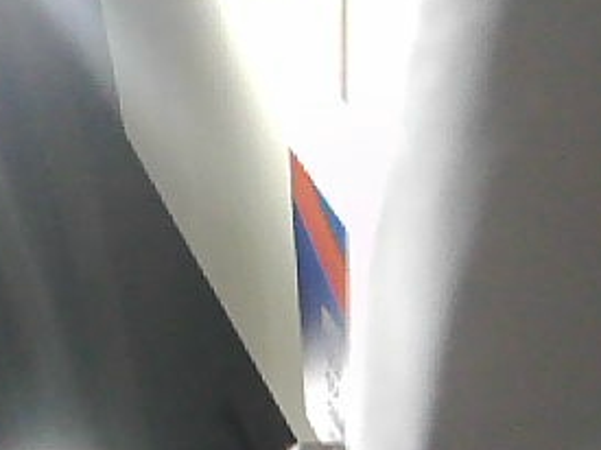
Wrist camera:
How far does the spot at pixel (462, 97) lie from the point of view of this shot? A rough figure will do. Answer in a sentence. It's 8 cm away.
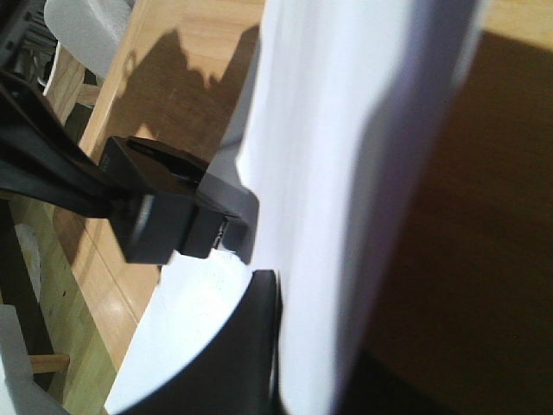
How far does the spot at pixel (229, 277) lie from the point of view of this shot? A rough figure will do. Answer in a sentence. It's 19 cm away.
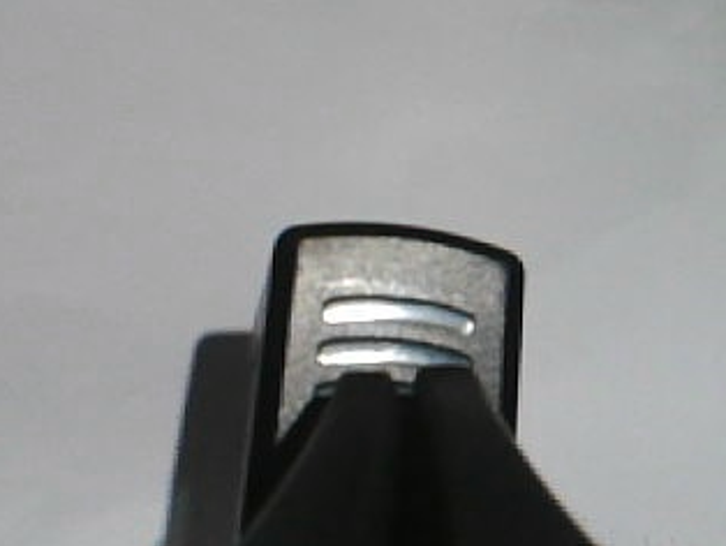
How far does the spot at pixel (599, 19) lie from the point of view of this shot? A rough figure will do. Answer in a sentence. It's 23 cm away.
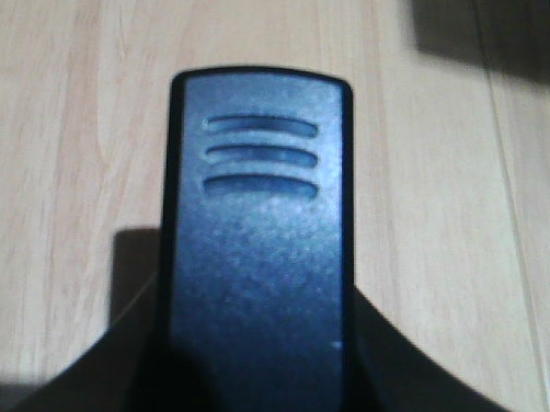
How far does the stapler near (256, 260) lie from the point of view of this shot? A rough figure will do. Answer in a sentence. It's 8 cm away.
